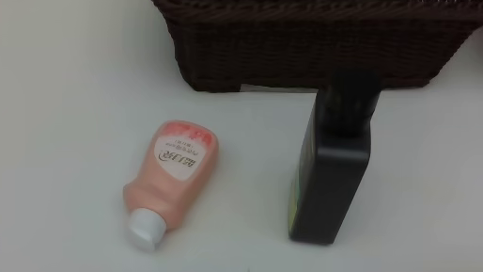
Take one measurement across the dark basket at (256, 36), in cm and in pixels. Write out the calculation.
Actual size ≈ 24.4 cm
Edge pixels: (174, 39), (464, 39)
Apparent size = 464 - 174 = 290 px
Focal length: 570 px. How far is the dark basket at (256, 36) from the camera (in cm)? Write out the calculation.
Distance from the camera = focal length · actual size / apparent size = 570 · 24.4 / 290 = 48.0 cm
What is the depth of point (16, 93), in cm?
51.7
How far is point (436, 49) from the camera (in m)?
0.491
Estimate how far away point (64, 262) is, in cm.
41.9
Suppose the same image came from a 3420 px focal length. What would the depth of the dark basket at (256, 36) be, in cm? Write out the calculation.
Distance from the camera = focal length · actual size / apparent size = 3420 · 24.4 / 290 = 287.8 cm
